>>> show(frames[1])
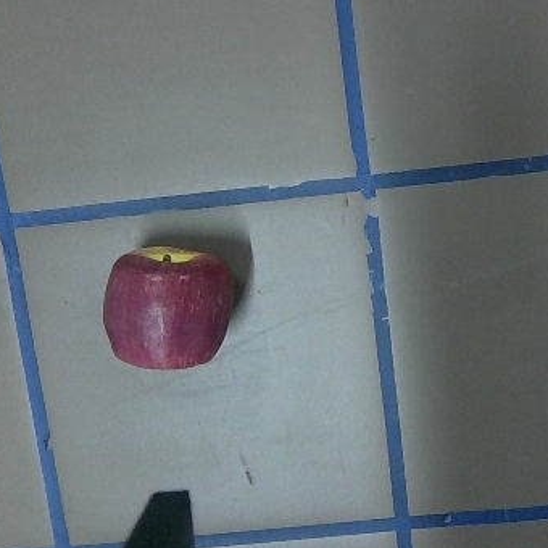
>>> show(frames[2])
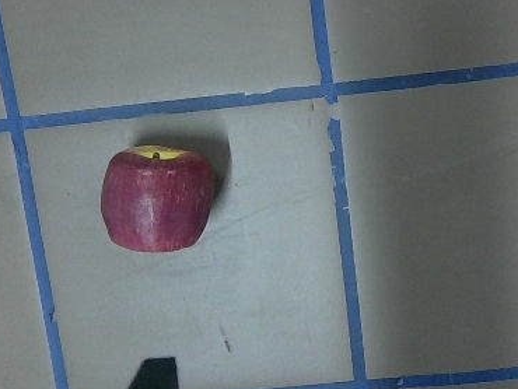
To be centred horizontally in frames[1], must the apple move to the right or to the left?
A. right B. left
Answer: A. right
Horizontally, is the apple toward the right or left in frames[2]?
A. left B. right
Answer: A. left
